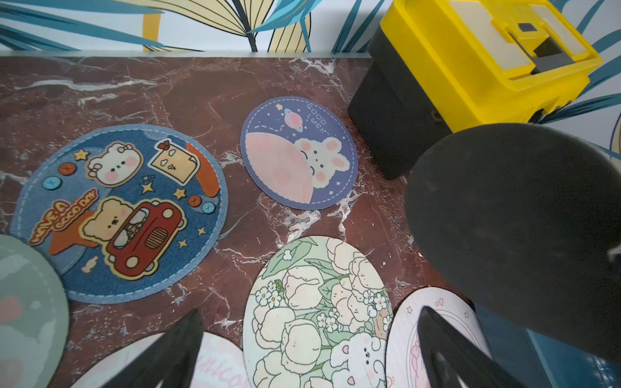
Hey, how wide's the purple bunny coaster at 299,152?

Around 17.7 cm, I'd say.

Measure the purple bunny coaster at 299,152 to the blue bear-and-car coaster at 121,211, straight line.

~21.4 cm

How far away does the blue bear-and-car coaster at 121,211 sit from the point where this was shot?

Close to 22.2 cm.

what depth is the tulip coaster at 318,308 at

Maybe 24.8 cm.

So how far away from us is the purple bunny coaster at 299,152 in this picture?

Looks like 31.7 cm.

